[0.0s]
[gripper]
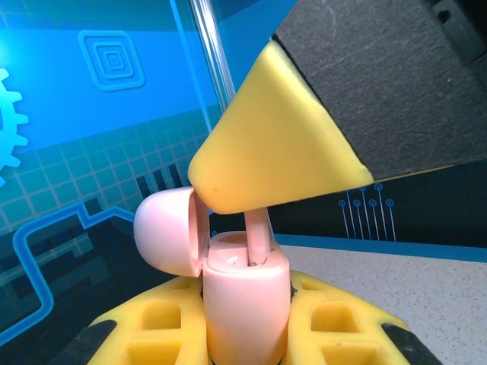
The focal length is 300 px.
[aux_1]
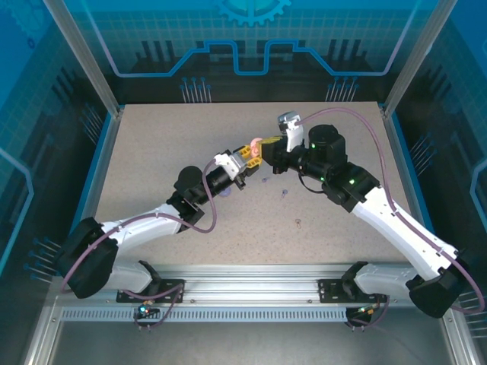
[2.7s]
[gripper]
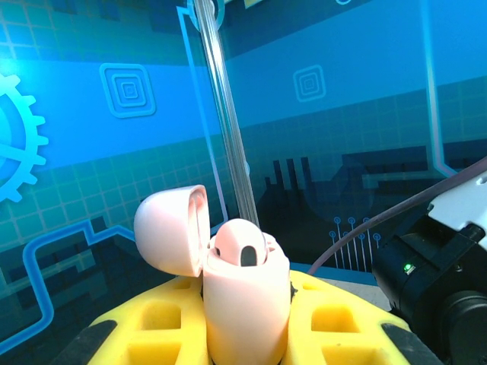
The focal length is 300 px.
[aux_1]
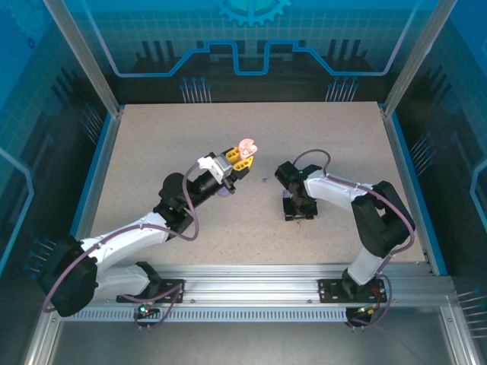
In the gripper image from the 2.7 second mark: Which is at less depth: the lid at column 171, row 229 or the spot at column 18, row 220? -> the lid at column 171, row 229
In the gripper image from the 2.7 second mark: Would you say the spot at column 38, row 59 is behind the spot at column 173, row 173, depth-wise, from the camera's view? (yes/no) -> no
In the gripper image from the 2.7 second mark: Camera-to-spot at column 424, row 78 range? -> about 0.562m
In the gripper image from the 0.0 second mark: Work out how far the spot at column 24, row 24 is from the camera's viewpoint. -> about 0.488m
